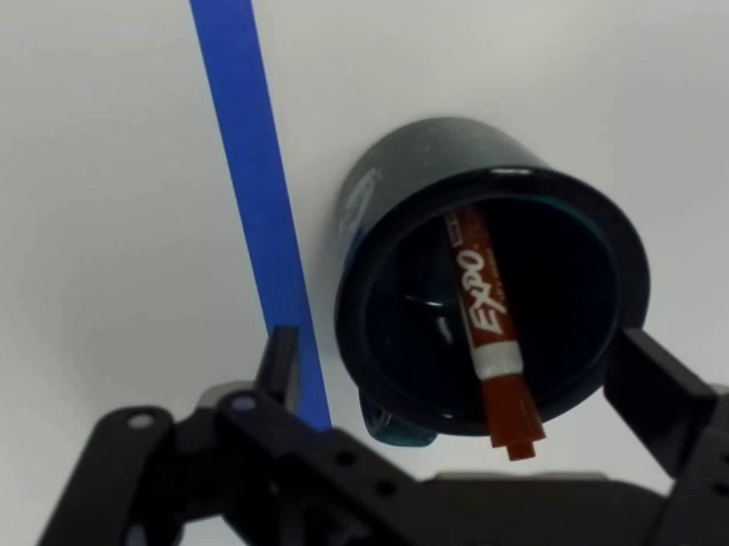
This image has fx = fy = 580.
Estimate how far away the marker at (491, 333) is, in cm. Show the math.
Actual span ≈ 1.7 cm
Edge pixels: (468, 340), (515, 327)
Span in pixels = √((515 − 468)² + (340 − 327)²) = 49 px
Depth = focal length × actual span / span in pixels = 580 × 1.7 / 49 = 20.1 cm
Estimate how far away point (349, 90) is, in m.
0.241
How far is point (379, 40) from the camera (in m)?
0.233
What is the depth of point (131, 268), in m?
0.276
